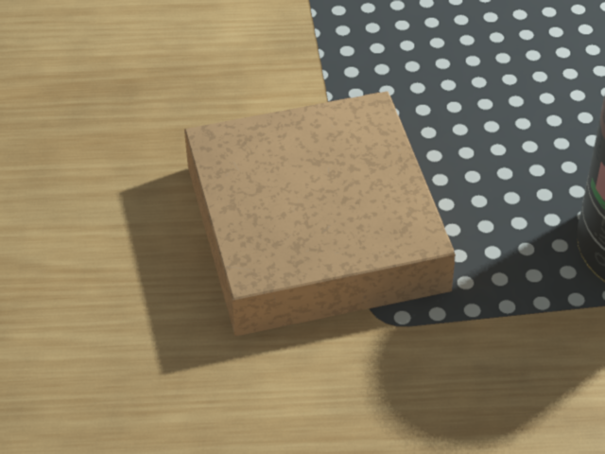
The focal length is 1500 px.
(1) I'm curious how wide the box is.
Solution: It's about 11.3 cm across.
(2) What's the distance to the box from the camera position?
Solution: That's 74.3 cm.
